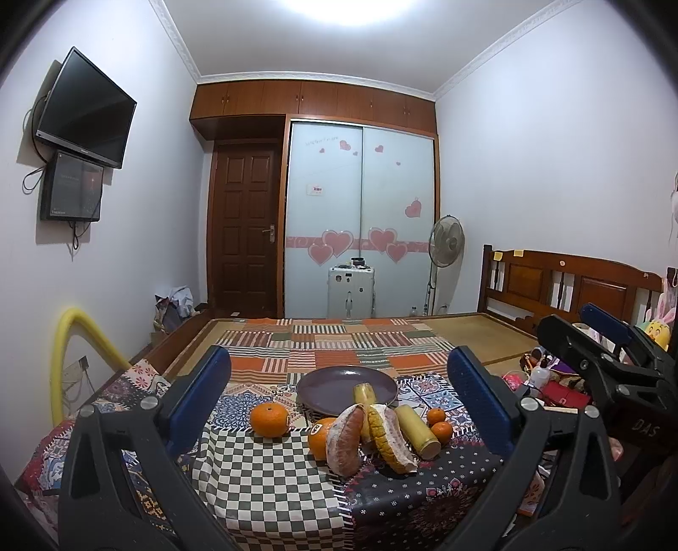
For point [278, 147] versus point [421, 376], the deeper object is point [278, 147].
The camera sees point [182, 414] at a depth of 6.6 centimetres.
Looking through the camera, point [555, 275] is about 113.1 centimetres away.
